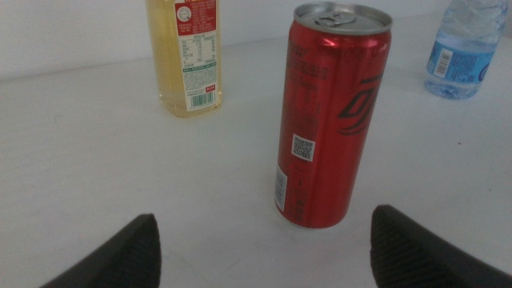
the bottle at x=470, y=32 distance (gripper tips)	15 inches
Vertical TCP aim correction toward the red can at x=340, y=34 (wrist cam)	up
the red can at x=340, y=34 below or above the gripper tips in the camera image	above
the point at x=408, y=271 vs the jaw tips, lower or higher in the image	lower
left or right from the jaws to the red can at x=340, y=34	right
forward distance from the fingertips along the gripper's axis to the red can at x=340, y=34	3 inches
